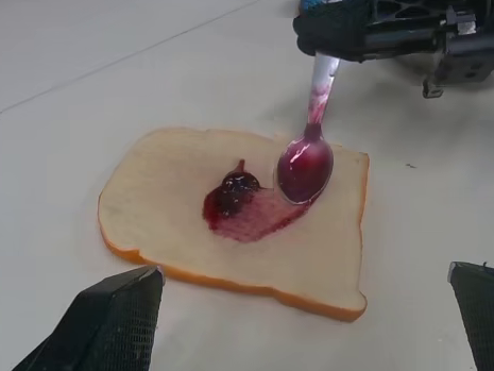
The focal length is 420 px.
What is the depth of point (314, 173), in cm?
21.0
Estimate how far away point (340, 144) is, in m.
0.27
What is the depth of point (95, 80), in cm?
29.8
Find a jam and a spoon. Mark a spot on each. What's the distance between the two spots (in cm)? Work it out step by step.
Jam: pixel (244, 212), depth ≈ 21.6 cm
Spoon: pixel (306, 162), depth ≈ 20.7 cm
Offset in the image plane ≈ 3.9 cm
Depth offset = 21.6 - 20.7 = 0.9 cm
Distance = √(offset in the image plane² + depth offset²) = √(3.9² + 0.9²) = 4.0 cm
